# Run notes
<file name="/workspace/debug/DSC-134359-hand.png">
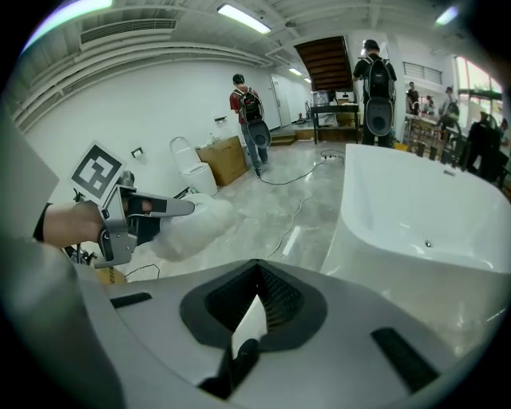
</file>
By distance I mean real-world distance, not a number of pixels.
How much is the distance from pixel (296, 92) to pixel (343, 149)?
4.77 metres
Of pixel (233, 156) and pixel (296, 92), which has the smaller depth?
Pixel (233, 156)
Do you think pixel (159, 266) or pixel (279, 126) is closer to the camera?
Pixel (159, 266)
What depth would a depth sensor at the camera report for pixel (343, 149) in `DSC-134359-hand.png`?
1.98 metres
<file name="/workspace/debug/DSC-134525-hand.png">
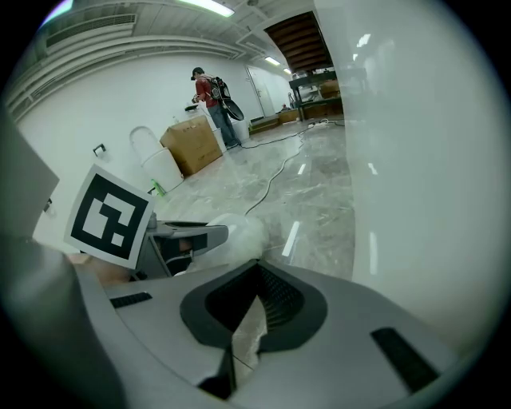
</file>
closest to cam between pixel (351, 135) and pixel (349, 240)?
Pixel (349, 240)
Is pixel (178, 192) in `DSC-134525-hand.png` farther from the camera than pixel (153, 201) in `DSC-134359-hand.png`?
Yes
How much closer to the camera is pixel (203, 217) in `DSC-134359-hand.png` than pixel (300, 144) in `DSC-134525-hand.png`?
0.65 metres
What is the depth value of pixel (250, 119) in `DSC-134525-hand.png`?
3.34 metres
